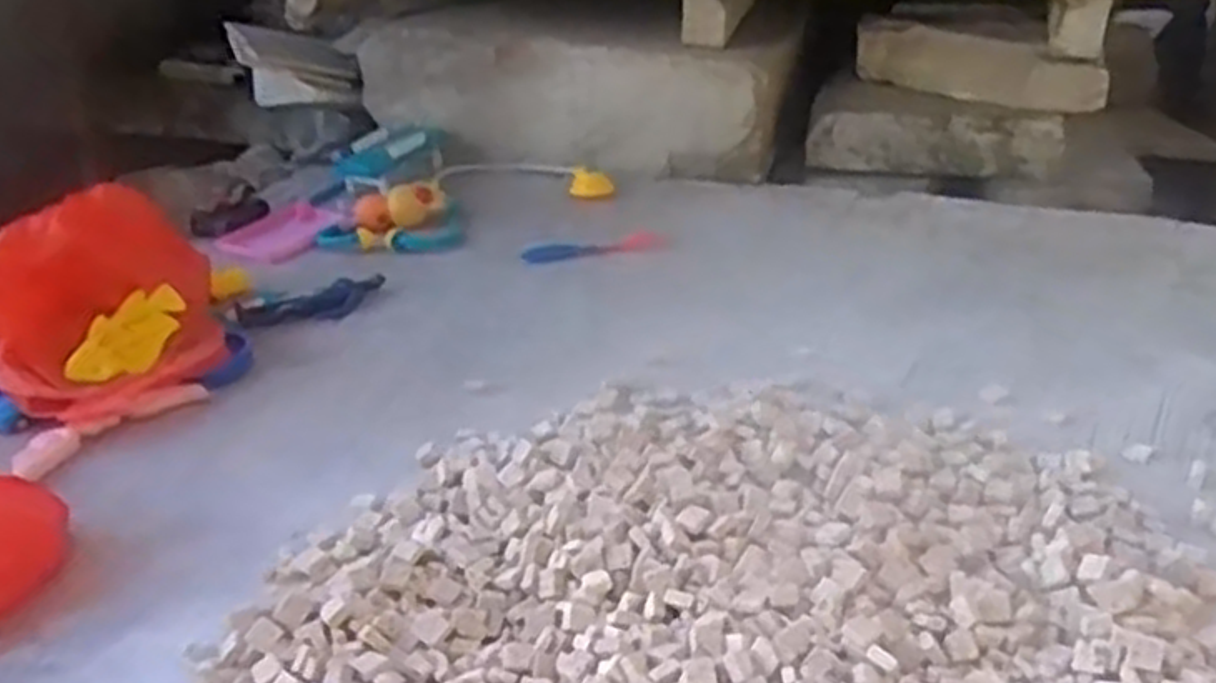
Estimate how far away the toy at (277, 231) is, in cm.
112.4
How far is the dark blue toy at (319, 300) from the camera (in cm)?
99.0
